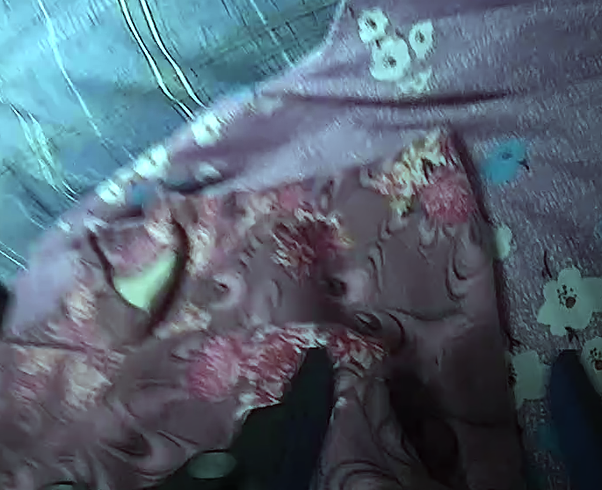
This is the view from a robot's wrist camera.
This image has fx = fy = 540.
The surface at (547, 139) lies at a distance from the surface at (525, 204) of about 32 mm.
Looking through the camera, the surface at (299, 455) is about 93 mm away.
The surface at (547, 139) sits 188 mm from the camera.
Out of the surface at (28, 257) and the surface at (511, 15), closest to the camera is the surface at (511, 15).
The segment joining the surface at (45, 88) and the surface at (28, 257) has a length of 165 mm.
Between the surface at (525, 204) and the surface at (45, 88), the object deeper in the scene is the surface at (45, 88).
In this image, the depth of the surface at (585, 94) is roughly 186 mm.
